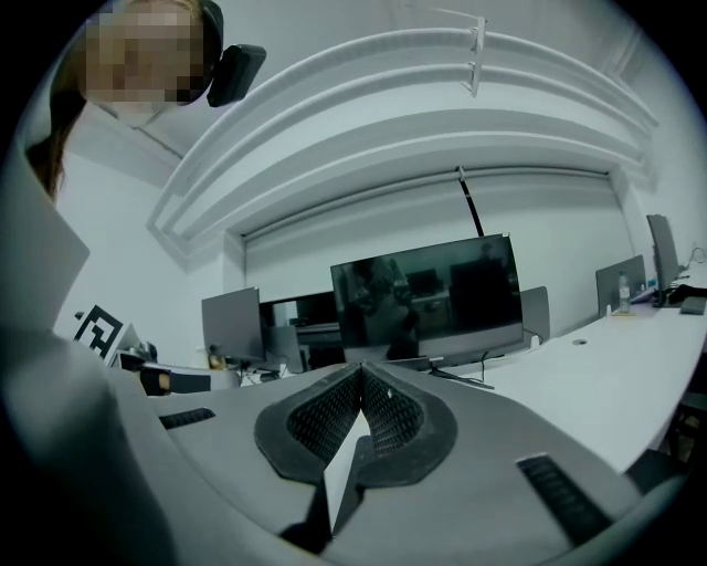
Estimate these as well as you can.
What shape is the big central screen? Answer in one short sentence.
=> The screen is rectangular.
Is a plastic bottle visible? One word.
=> Yes
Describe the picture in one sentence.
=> A fisheye view from a gripper shows an office with white desks, several dark screens and pale walls, with a person partly visible at the upper left.
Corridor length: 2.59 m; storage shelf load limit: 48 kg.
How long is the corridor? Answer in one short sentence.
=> The corridor is 2.59 m long.
distance from the dark monitor at column 425, row 295 to point column 440, row 297 (centimetres)? A rough figure will do.
=> 4 cm.
